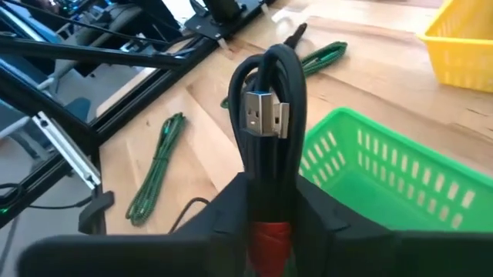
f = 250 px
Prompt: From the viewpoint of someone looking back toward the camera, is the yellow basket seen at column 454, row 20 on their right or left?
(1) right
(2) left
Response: 2

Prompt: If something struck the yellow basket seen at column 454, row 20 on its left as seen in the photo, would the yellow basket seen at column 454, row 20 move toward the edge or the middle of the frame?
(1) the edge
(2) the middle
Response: 1

